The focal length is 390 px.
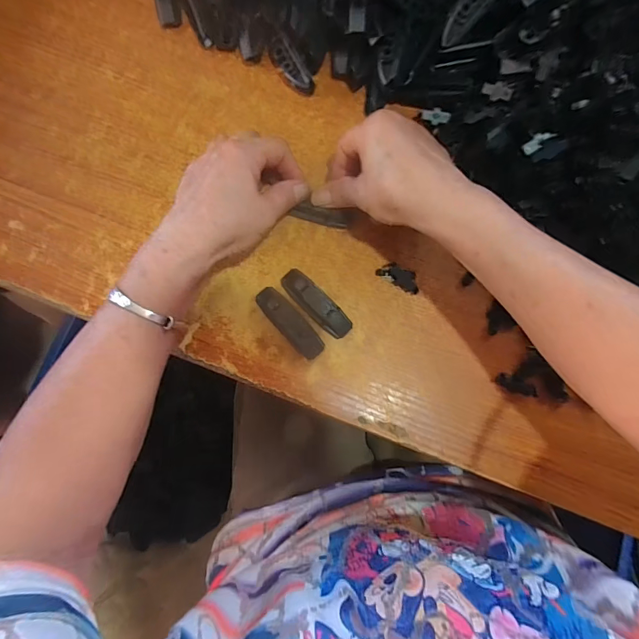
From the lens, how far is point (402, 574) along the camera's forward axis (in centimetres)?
24.4

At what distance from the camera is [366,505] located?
35.6 centimetres

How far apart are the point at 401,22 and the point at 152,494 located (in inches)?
34.72

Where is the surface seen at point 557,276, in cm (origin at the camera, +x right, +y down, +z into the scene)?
(14.0, -2.6, 22.7)

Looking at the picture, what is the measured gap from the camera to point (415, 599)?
223 mm

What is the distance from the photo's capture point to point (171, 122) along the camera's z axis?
36.7 centimetres

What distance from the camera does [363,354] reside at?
0.338m

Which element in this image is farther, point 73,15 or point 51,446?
point 73,15

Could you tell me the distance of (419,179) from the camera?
254 mm

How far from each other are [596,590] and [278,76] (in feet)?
1.520

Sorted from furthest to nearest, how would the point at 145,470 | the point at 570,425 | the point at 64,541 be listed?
1. the point at 145,470
2. the point at 570,425
3. the point at 64,541

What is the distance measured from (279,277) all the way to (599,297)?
0.762ft

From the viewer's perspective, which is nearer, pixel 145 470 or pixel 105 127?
pixel 105 127

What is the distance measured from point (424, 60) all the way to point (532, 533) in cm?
38.8

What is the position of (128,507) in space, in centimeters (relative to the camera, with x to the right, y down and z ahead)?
(-38.9, 38.2, 78.8)

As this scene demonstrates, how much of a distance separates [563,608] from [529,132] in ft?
1.088

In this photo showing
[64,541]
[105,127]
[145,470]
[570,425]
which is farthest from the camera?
[145,470]

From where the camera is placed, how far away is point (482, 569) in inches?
9.95

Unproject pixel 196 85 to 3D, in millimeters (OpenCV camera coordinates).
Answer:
(-119, -227, 375)

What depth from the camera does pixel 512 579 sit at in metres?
0.241

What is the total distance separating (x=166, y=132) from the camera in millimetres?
366

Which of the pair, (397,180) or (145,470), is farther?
(145,470)

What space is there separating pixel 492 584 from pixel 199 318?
28.7 centimetres
